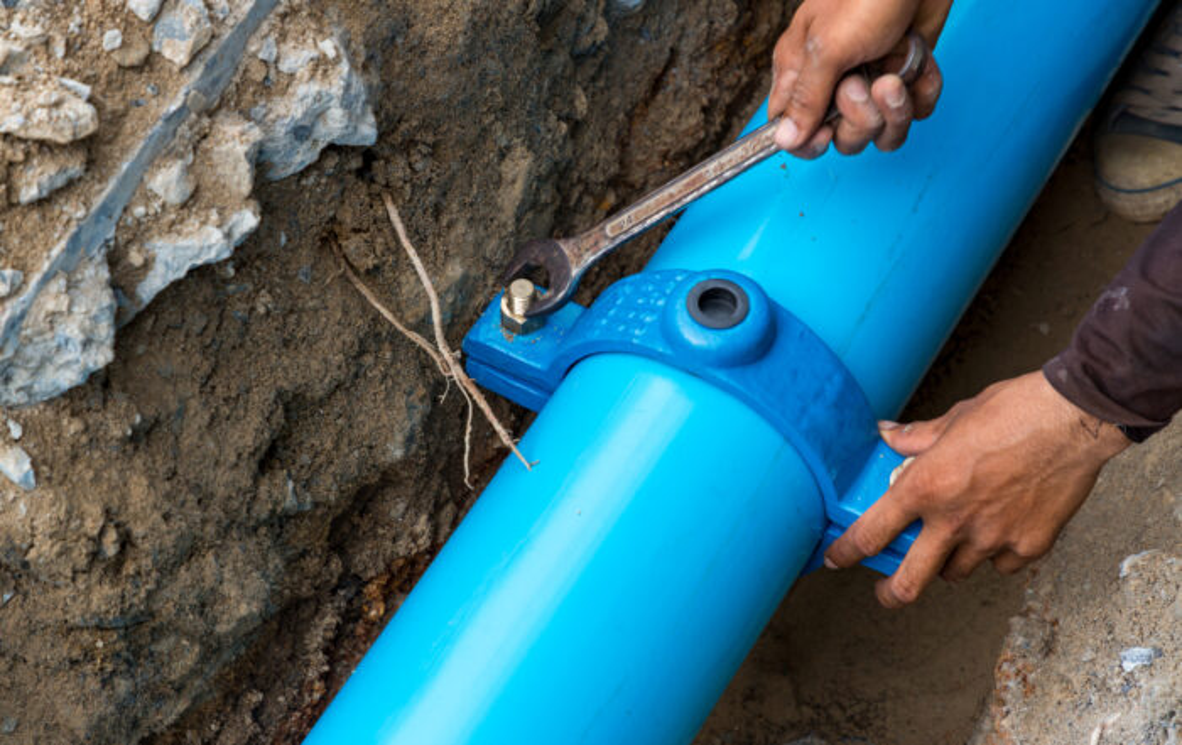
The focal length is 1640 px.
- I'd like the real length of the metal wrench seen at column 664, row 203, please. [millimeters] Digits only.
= 269
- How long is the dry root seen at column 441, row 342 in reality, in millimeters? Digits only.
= 179
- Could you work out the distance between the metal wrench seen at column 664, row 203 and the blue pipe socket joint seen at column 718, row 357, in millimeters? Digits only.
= 106
